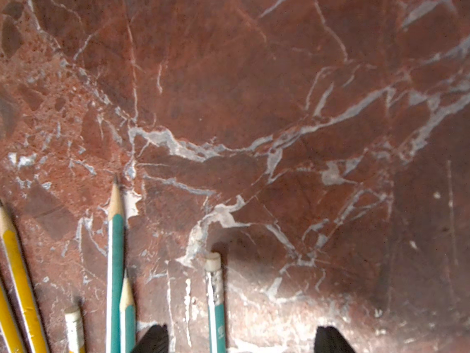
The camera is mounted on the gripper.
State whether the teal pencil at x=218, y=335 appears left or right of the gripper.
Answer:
Left
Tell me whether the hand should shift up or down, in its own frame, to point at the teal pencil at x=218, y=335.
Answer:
Down
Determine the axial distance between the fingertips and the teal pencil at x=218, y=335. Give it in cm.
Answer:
2 cm
